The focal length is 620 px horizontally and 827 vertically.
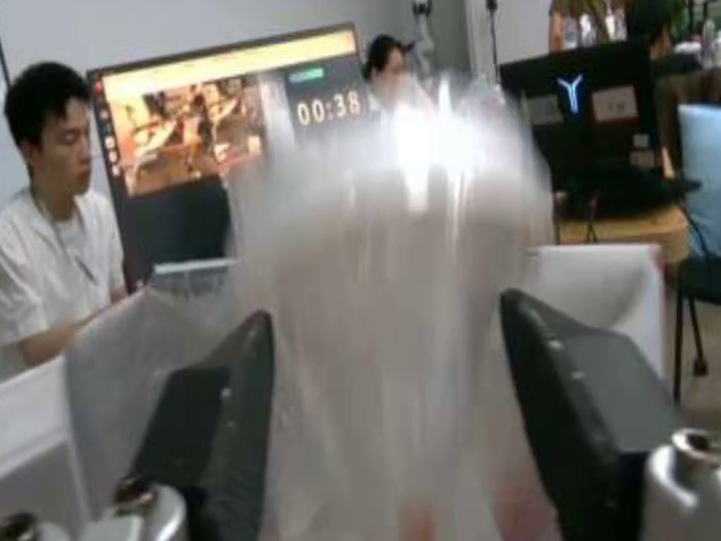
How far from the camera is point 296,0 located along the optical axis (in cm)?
412.0

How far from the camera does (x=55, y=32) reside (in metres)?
2.593

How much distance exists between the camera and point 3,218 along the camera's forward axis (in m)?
1.513

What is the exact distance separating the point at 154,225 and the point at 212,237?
0.117 meters

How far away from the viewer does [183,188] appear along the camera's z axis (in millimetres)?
1197

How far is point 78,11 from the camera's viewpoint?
8.845 ft

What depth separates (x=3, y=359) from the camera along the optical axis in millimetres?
1524

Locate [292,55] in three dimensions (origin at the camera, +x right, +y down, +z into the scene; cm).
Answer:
(-15.0, -35.3, 134.6)

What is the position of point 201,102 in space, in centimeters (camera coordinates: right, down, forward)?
(-32.4, -25.6, 123.7)

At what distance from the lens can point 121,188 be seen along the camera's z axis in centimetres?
115.7

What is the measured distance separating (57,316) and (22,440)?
1380 millimetres

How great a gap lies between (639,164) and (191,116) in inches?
36.26

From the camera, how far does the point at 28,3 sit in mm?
2487

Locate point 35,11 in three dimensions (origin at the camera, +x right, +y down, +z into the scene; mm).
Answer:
(-1367, -816, 2518)

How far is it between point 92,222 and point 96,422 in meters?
1.520

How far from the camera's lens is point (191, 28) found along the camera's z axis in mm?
3298

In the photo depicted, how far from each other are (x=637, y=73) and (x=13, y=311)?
1.481 metres

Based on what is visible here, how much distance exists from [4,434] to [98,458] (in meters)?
0.050
